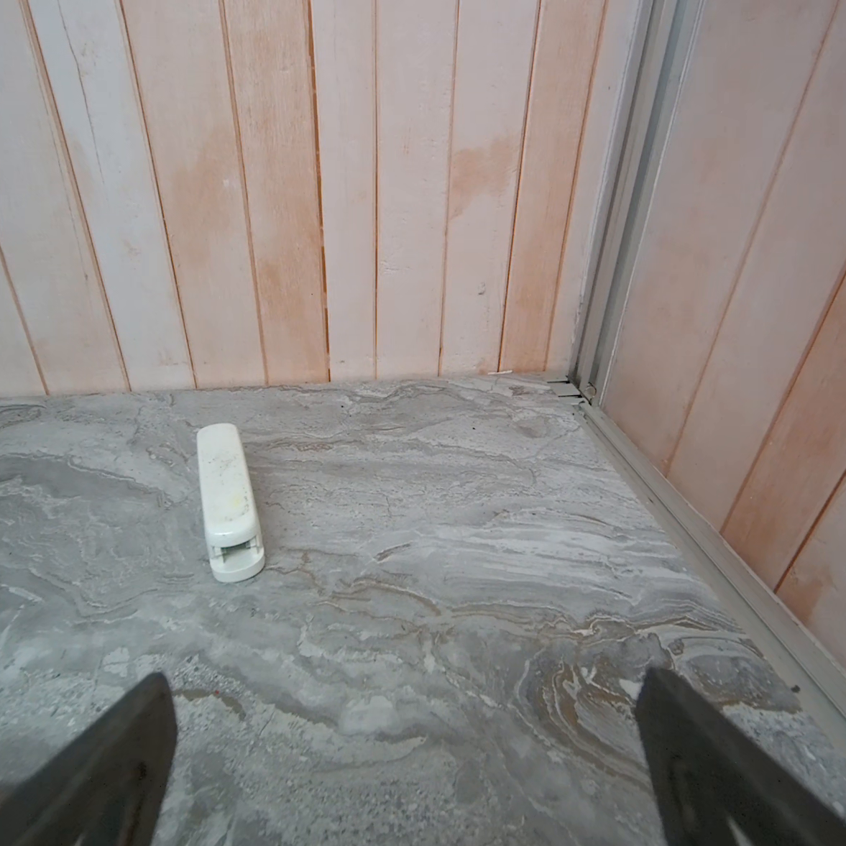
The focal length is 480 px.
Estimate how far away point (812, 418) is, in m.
0.316
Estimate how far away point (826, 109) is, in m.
0.300
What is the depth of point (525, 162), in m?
0.443
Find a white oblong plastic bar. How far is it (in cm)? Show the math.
Location: (227, 492)
Edge pixels: (202, 507), (253, 498)
Span in the image = √((253 − 202)² + (507 − 498)²) = 52 px
Real span ≈ 2.8 cm
Depth = focal length × real span / span in the image = 480 × 2.8 / 52 = 25.8 cm
